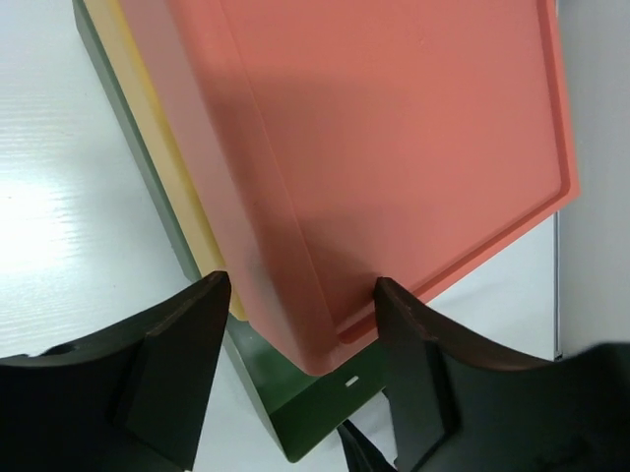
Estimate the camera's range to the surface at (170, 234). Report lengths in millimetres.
The estimated depth of the surface at (170, 234) from the camera is 311 millimetres.
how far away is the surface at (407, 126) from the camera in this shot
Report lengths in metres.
In camera coordinates, the surface at (407, 126) has a depth of 0.14 metres.
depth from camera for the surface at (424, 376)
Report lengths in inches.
The surface at (424, 376) appears at a camera distance of 3 inches.
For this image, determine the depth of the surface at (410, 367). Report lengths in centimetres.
The surface at (410, 367) sits 9 centimetres from the camera.
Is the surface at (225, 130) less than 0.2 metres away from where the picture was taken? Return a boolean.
True
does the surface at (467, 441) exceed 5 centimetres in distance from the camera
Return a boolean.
True
